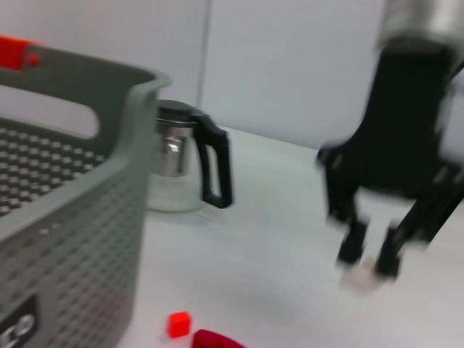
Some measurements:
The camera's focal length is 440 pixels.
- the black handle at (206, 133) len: 11.0 cm.
